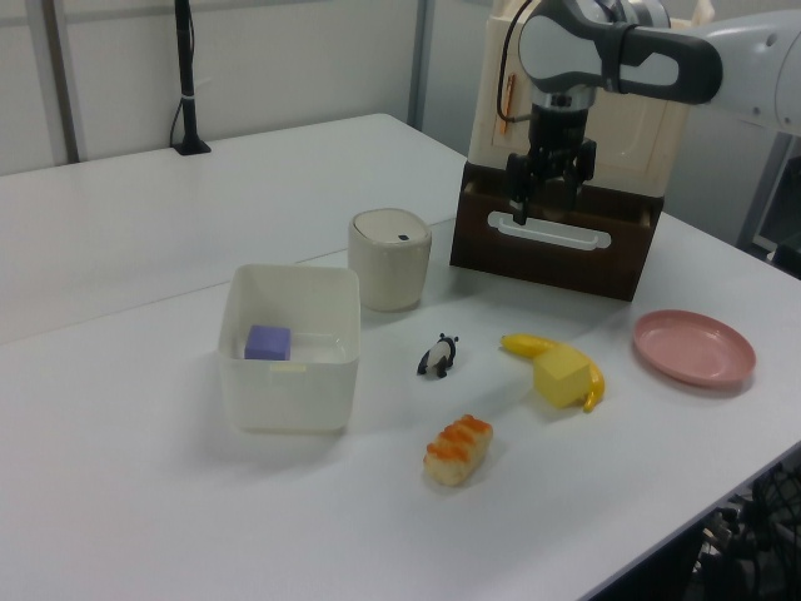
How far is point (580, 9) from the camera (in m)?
0.82
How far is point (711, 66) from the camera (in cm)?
69.8
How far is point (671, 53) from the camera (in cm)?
71.9
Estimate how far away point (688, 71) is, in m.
0.71
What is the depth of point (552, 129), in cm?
100.2
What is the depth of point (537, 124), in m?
1.01
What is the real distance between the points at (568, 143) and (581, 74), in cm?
20.8
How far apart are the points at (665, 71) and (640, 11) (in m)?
0.16
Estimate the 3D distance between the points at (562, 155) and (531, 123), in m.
0.07
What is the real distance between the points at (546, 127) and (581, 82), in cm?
19.1
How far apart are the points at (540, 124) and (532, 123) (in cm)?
1.6
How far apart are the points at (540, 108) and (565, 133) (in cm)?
5.0
